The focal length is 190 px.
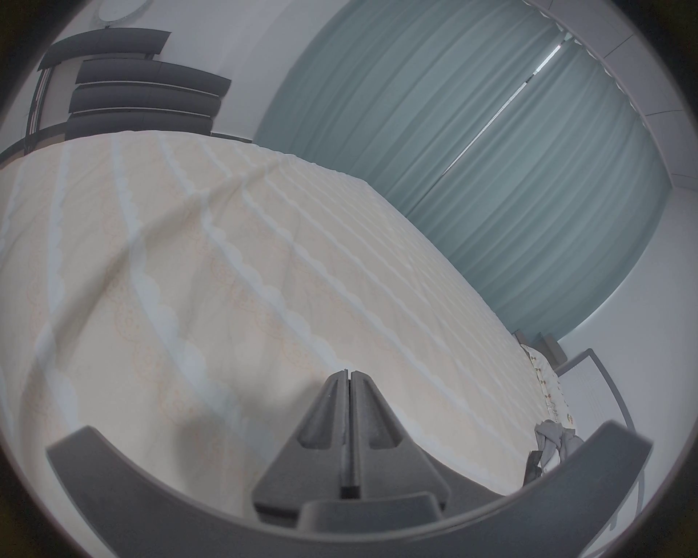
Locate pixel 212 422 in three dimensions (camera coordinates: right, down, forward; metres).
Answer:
(-0.069, 0.073, 0.068)

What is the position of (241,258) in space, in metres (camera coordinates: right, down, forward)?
(-0.093, -0.018, 0.152)

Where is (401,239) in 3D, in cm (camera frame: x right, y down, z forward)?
(16.0, -11.8, 54.6)

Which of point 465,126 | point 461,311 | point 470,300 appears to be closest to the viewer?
point 461,311

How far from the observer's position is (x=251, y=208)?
20.6 centimetres

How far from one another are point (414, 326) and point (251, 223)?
0.244 meters

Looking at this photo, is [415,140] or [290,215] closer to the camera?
[290,215]

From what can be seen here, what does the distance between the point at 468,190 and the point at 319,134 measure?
1.199 metres

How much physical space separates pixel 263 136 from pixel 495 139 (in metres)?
1.989

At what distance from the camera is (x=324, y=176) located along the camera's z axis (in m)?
0.540

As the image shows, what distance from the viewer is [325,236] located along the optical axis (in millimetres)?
270

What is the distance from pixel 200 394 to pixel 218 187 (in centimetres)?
21.6

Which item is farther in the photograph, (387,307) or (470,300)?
(470,300)

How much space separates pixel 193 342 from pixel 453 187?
140.0 cm

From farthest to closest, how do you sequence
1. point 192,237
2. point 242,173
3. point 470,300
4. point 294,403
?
point 470,300
point 242,173
point 192,237
point 294,403

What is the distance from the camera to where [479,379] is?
27.2 cm

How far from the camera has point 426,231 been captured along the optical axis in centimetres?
122.2

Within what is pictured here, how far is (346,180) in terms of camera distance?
0.711 meters

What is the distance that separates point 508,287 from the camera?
112.1 cm

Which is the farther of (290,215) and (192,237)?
(290,215)

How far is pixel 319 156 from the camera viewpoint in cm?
134.1

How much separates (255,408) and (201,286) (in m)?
0.089

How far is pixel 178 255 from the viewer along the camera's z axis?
113 millimetres
